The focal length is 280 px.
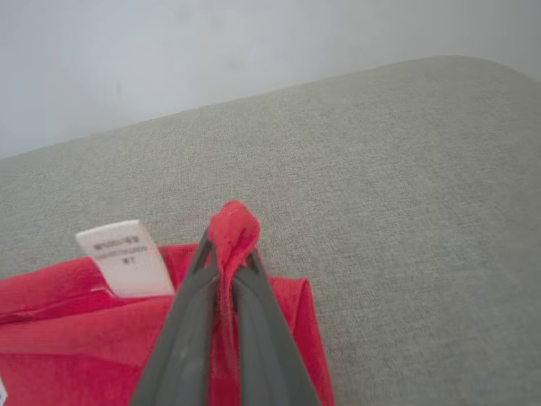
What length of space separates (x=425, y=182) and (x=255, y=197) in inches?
4.02

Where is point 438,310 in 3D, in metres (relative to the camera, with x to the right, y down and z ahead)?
(0.072, 0.046, 0.122)

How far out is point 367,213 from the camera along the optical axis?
0.162 m

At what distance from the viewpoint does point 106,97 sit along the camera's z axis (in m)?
0.425

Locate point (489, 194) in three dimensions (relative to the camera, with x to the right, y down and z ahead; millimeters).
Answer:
(122, -4, 166)

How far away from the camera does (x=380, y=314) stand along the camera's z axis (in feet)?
0.399

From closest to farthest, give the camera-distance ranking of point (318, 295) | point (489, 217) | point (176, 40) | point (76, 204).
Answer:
point (318, 295)
point (489, 217)
point (76, 204)
point (176, 40)

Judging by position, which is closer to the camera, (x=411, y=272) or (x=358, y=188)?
(x=411, y=272)

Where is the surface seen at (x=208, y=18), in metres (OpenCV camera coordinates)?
(-0.086, -0.258, 0.390)

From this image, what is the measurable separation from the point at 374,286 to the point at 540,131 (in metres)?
0.181

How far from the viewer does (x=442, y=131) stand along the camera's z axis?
21.5cm

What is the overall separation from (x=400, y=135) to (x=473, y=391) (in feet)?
0.544

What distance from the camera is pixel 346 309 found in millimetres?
124

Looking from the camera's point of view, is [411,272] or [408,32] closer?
[411,272]

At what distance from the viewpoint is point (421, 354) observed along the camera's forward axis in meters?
0.110

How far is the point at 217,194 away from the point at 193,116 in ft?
0.489

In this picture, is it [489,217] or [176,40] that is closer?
[489,217]

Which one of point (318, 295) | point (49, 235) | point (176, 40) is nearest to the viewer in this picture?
point (318, 295)

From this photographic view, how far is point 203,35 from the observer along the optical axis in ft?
1.319

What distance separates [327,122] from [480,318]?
171 millimetres

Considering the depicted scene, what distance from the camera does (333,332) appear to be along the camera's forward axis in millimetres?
117

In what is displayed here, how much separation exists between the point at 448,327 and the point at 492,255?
0.047 meters

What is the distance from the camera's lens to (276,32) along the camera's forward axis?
41.8 centimetres
